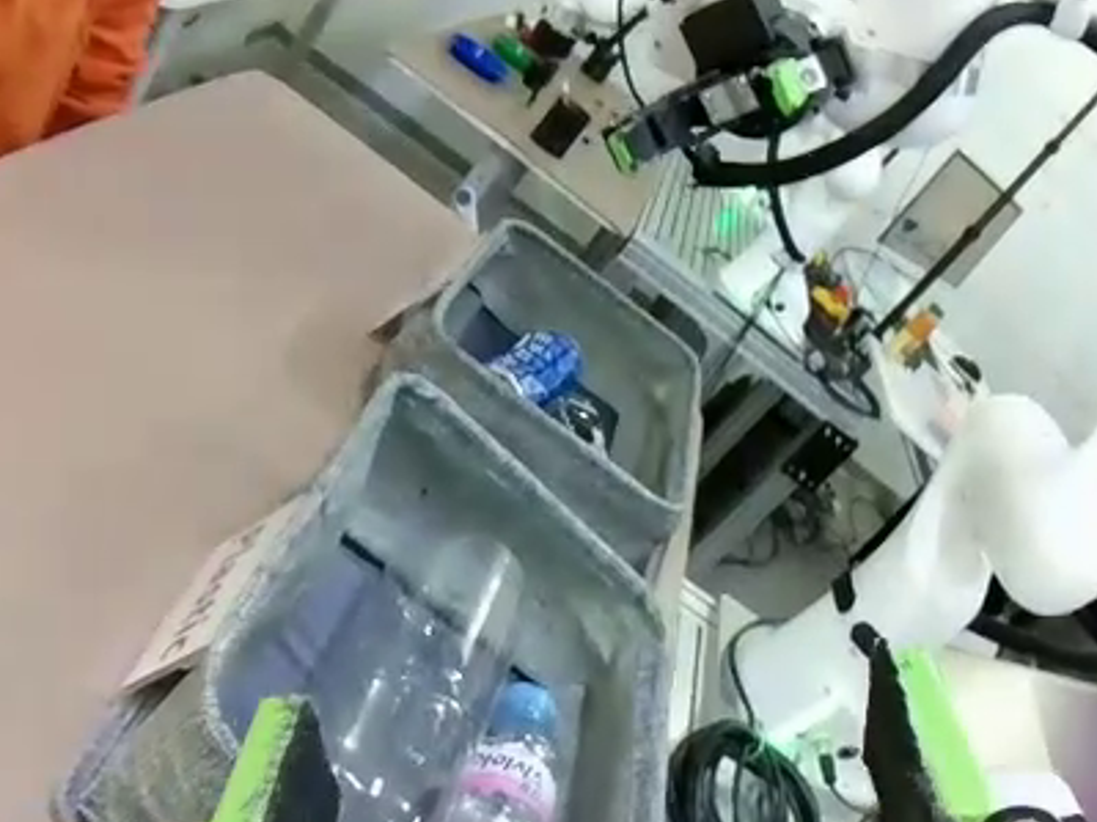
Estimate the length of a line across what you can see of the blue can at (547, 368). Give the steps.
True span ≈ 5.9 cm
Endpoints: (516, 338), (567, 388)
Span in the image = √((567 - 516)² + (388 - 338)²) = 71 px
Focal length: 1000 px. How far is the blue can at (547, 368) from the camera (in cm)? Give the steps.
Distance = focal length · true span / span in the image = 1000 · 5.9 / 71 = 83.1 cm
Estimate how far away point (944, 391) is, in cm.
216.9
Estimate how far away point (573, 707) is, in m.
0.569
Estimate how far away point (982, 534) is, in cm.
79.3
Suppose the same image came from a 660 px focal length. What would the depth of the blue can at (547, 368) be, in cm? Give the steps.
Distance = focal length · true span / span in the image = 660 · 5.9 / 71 = 54.8 cm
